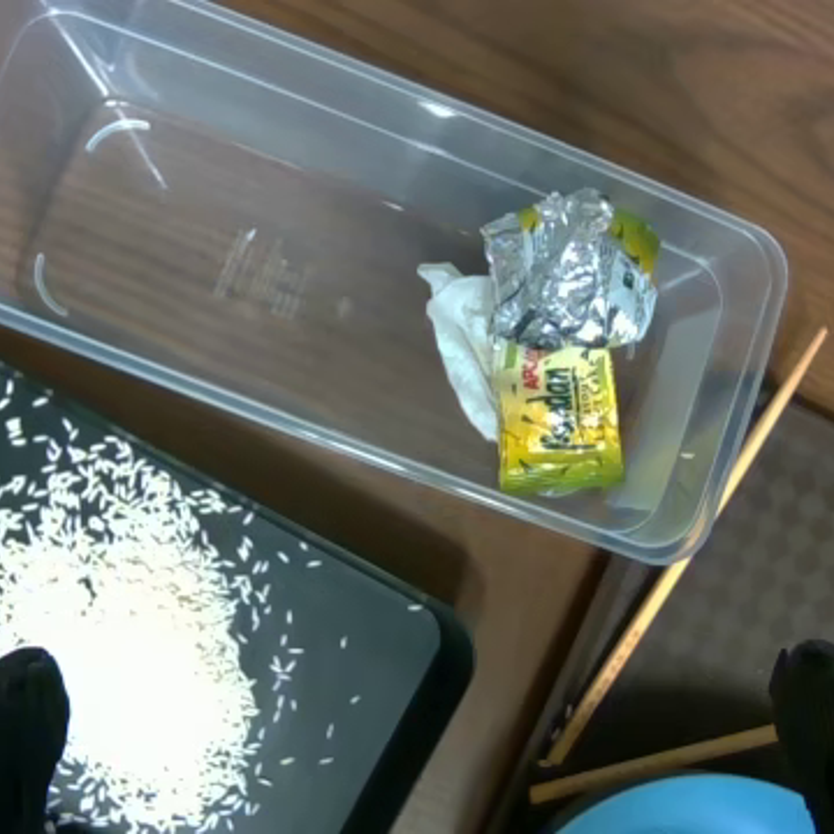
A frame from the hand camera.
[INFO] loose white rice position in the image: (116, 626)
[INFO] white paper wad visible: 1
